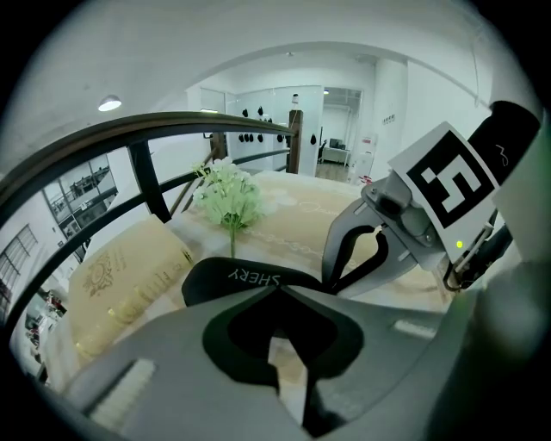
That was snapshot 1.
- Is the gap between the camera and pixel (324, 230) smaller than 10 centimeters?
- No.
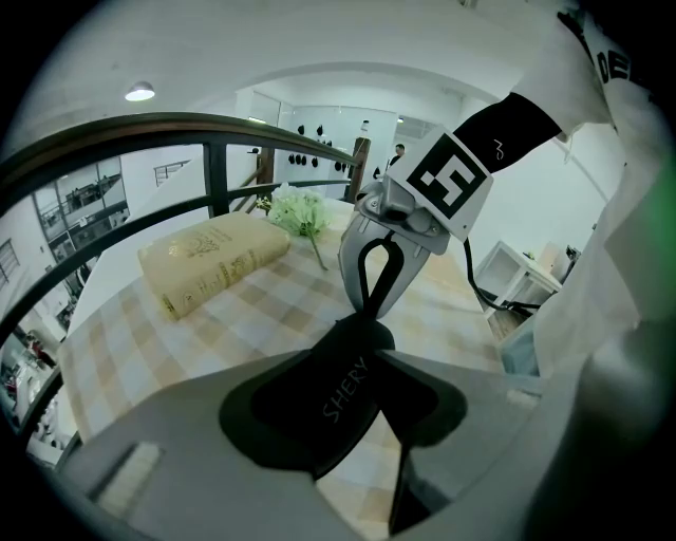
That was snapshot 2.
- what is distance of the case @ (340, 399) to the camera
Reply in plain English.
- The case @ (340, 399) sits about 8.5 centimeters away.
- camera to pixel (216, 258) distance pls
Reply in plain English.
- Somewhere near 17.9 centimeters.
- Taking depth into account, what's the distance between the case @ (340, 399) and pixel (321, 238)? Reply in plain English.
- Looks like 33.4 centimeters.
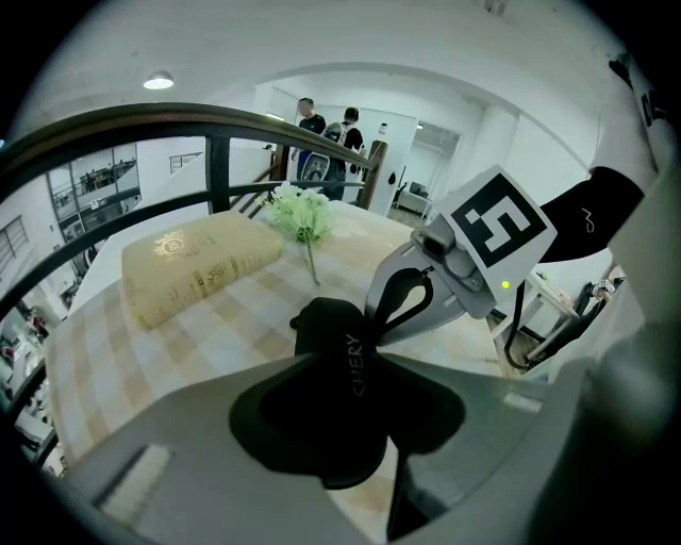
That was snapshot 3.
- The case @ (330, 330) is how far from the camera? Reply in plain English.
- The camera is 11.7 centimeters from the case @ (330, 330).
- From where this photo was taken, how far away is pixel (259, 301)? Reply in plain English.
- I'd estimate 18.9 centimeters.
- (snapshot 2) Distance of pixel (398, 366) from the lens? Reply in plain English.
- Estimated at 7.3 centimeters.
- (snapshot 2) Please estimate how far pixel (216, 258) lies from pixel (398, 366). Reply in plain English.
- My estimate is 23.0 centimeters.
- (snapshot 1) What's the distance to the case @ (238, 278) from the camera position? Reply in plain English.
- 11.5 centimeters from the camera.
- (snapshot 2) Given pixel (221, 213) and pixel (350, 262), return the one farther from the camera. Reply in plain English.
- Pixel (221, 213) is farther.
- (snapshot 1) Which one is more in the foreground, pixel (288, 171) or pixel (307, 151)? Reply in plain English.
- I'd say pixel (288, 171).
